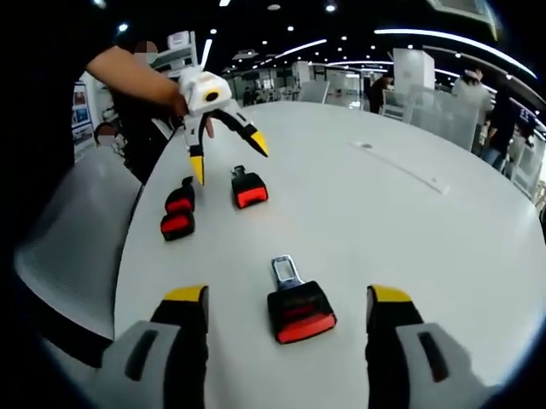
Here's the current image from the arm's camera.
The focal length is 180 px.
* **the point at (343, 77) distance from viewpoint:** 475 centimeters
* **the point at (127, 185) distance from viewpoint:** 36 centimeters
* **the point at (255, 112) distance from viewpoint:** 112 centimeters
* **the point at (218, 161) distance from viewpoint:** 44 centimeters
